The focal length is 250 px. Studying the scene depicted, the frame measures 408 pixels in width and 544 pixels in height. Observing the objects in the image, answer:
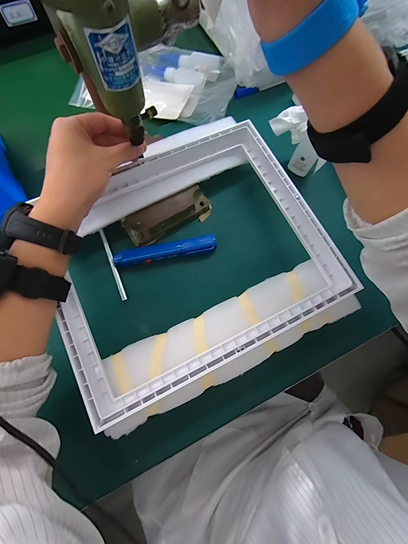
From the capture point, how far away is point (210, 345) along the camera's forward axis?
292mm

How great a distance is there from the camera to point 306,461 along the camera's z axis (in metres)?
0.291

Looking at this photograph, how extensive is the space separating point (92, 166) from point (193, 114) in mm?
268

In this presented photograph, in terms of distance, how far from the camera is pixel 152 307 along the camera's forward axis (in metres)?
0.341

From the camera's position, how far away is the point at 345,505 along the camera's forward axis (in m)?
0.218

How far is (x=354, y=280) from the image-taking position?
296 mm

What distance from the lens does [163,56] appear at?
1.470 ft

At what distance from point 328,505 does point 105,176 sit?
0.383 m

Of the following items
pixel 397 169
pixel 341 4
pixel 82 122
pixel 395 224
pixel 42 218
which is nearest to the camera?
pixel 341 4

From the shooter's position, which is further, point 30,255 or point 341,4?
point 30,255

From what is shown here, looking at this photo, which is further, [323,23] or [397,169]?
[397,169]

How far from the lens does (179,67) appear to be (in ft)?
1.499

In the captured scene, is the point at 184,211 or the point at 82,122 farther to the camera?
the point at 184,211

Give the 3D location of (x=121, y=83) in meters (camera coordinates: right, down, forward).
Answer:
(-0.070, -0.160, 0.213)

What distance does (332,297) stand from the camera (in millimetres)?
304

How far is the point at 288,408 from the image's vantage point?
46.5 cm

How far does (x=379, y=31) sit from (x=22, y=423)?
761 mm

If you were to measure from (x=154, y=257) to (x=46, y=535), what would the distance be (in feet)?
0.886

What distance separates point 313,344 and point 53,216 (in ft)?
1.203

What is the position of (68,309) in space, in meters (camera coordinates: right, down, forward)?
(-0.155, 0.043, 0.289)

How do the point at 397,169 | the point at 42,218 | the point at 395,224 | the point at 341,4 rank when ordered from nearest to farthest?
the point at 341,4 → the point at 397,169 → the point at 395,224 → the point at 42,218

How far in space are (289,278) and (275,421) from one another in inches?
11.21

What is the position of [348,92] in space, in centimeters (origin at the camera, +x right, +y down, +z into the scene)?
(8.8, -10.9, 15.2)
